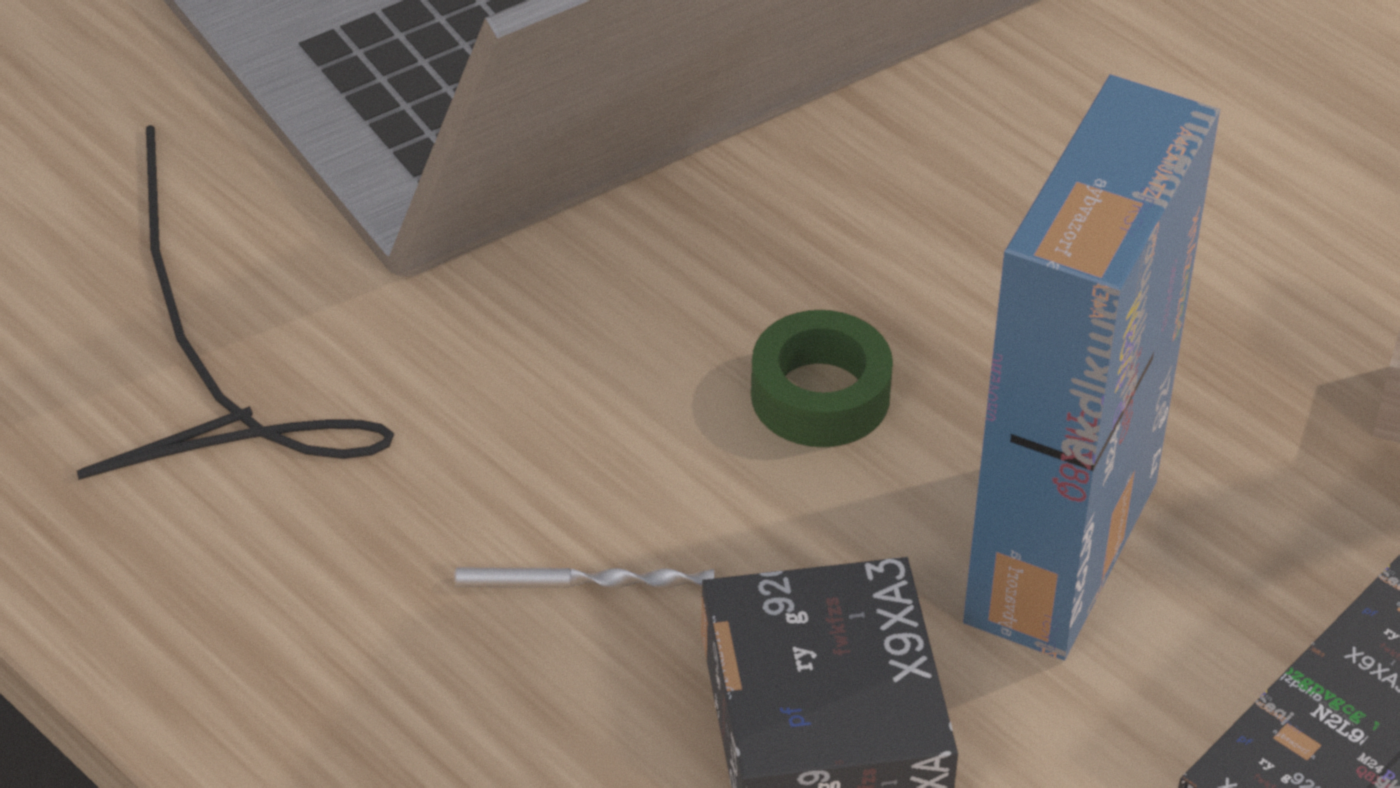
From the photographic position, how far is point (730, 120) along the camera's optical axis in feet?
4.217

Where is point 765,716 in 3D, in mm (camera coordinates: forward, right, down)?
(1070, 21, 105)

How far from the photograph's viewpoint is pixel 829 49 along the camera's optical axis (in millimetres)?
1269

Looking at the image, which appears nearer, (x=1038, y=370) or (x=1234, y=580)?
(x=1038, y=370)

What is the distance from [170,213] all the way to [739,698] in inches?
13.27

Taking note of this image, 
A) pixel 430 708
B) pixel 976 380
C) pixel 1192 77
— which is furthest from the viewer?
pixel 1192 77

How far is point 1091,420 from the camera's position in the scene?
1.037 m

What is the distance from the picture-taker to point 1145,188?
1022mm

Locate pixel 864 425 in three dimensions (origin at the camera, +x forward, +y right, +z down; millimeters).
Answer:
(1190, 59, 11)

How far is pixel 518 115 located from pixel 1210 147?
0.243 m

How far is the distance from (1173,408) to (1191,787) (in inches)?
7.47

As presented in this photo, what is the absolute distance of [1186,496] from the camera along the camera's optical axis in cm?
117.7

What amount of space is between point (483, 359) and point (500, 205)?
0.191 ft

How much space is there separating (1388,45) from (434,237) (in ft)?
1.338

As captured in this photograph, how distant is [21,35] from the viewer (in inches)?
52.73

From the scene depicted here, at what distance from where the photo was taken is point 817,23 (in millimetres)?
1230

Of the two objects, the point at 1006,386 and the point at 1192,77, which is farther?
the point at 1192,77

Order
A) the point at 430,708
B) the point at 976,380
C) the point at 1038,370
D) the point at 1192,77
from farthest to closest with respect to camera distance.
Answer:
the point at 1192,77 → the point at 976,380 → the point at 430,708 → the point at 1038,370

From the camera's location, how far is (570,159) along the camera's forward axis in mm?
1221

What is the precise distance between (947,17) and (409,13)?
217 millimetres

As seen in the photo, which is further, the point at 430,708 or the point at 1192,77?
the point at 1192,77

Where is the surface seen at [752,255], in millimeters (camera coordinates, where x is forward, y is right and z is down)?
(1258, 20, -53)

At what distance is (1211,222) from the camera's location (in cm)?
127.3
